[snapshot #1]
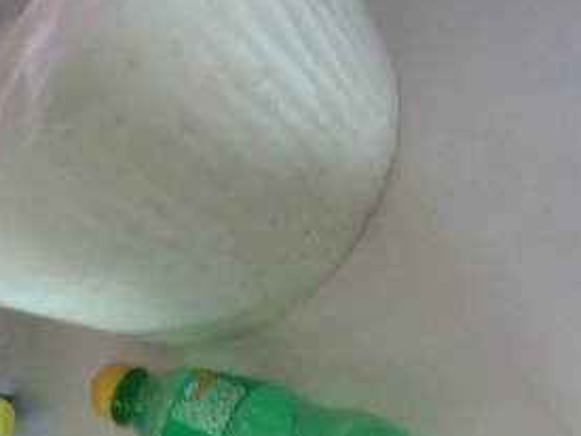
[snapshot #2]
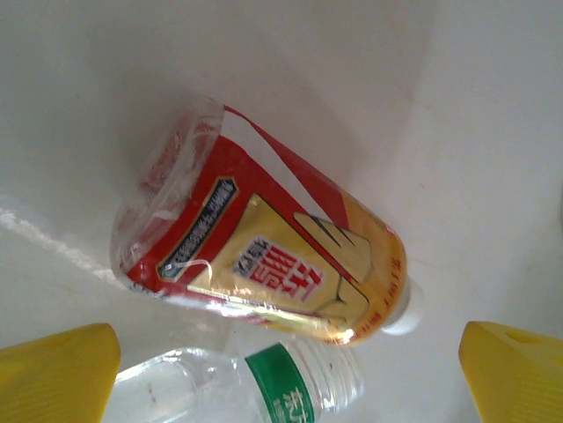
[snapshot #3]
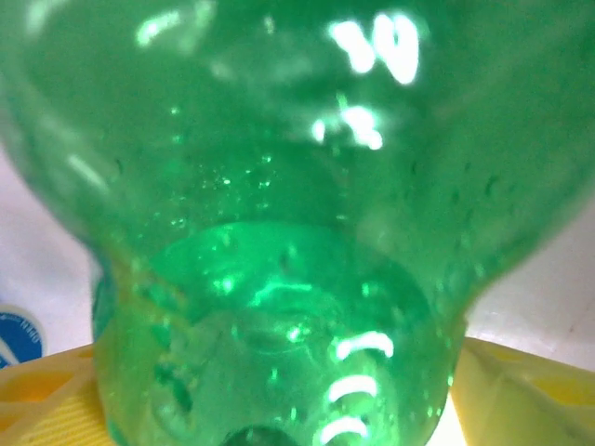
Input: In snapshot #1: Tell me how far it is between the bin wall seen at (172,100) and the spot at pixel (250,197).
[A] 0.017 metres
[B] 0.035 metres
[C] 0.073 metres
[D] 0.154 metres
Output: [C]
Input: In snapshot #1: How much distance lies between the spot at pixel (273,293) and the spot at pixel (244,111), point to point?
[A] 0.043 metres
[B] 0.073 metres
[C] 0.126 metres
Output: [C]
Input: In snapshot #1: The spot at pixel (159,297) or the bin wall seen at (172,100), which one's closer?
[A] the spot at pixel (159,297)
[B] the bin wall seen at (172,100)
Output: [B]
